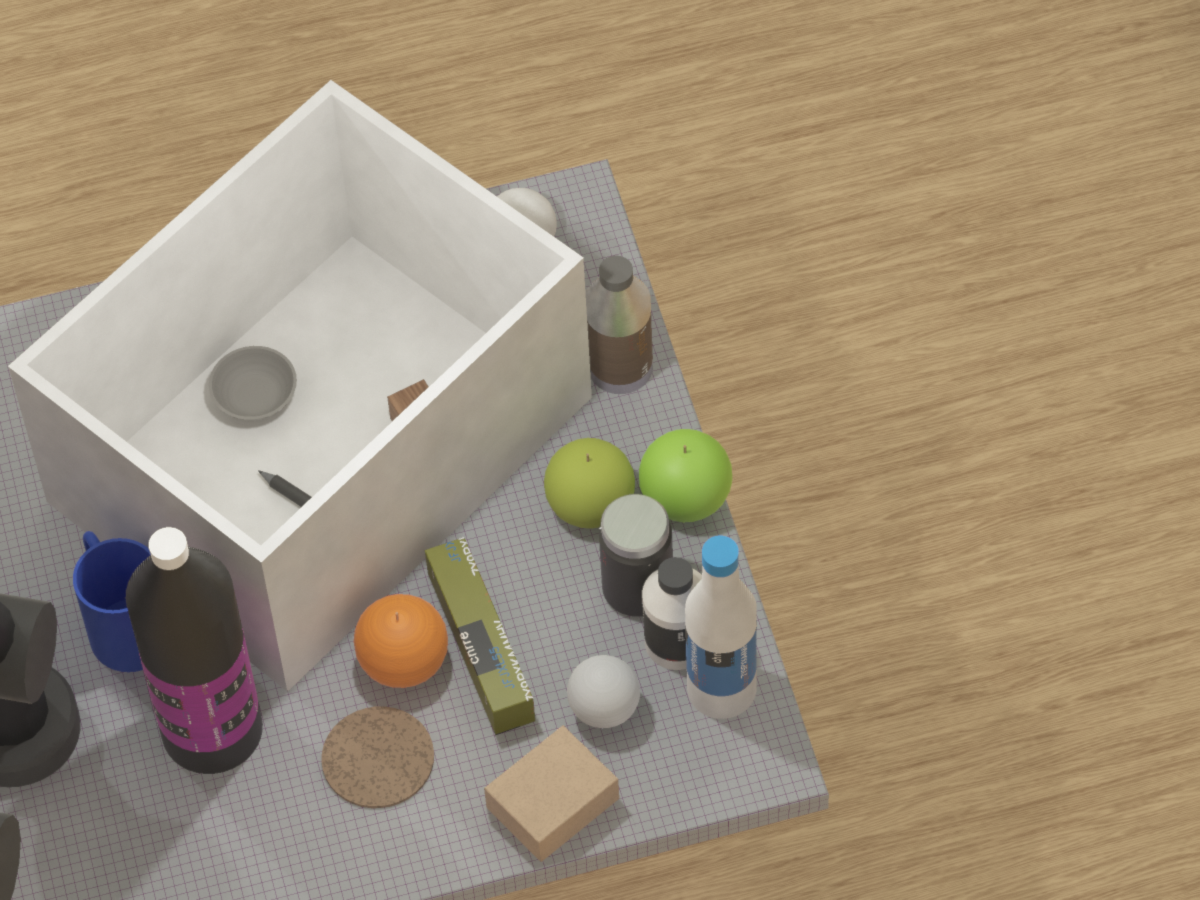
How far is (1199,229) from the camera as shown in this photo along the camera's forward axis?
176.15 inches

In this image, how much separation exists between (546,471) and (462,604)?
0.148m

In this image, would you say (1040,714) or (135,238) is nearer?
(1040,714)

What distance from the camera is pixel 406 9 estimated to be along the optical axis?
468.1cm

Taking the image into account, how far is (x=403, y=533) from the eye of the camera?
3435 mm

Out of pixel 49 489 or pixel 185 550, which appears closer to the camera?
pixel 185 550

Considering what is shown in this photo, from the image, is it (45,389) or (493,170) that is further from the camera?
(493,170)

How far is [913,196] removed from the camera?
451.1 centimetres

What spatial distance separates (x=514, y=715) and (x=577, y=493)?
209mm

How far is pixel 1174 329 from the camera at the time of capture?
4.402m

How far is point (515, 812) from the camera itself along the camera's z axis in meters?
3.321

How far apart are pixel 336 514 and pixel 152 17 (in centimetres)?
152.2

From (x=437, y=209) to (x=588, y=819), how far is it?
1.868 feet

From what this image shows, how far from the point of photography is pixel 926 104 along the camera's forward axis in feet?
15.030

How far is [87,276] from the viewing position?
4.488 m

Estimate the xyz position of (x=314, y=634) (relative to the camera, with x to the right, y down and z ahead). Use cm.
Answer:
(-24.7, 15.9, 341.0)

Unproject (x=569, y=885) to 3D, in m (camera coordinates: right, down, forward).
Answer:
(-0.031, 0.448, 4.058)
